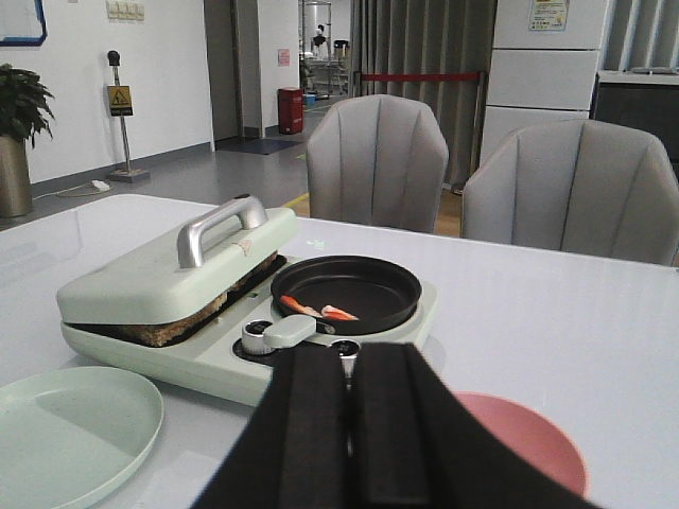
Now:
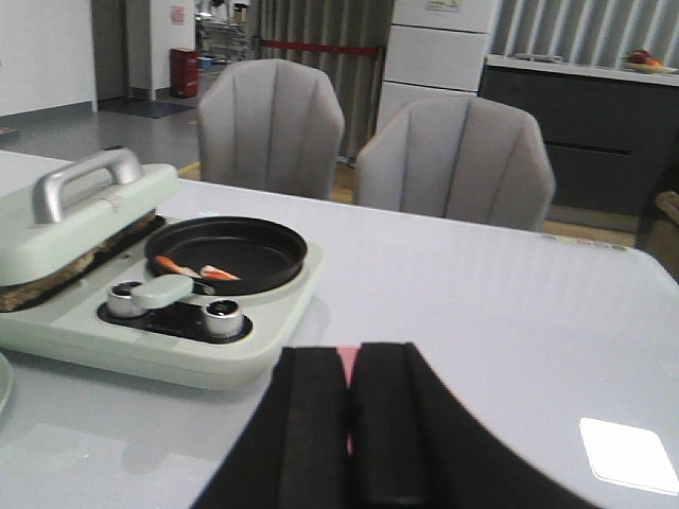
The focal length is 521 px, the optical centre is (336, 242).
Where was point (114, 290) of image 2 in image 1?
[247, 328]
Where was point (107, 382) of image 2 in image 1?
[241, 414]
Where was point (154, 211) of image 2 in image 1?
[276, 251]
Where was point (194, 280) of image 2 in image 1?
[317, 320]
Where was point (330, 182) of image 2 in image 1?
[436, 213]
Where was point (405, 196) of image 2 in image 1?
[517, 228]
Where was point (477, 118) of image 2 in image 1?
[593, 142]
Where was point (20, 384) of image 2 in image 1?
[170, 413]
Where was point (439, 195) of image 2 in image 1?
[555, 225]
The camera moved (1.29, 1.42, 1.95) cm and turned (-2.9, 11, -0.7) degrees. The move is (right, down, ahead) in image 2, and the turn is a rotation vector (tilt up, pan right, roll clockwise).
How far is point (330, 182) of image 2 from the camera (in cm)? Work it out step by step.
Match in image 1: (436, 213)
Lens distortion: small
Corrected for the turn = (436, 213) rotated by (2.9, -11, 0.7) degrees = (335, 188)
Disparity in y = 188 − 182 = 6 px, too small to triangulate
Depth ≈ 176.9 cm
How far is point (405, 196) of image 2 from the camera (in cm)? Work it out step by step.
Match in image 1: (517, 228)
Lens distortion: small
Corrected for the turn = (517, 228) rotated by (2.9, -11, 0.7) degrees = (411, 204)
Disparity in y = 204 − 196 = 8 px, too small to triangulate
Depth ≈ 136.4 cm
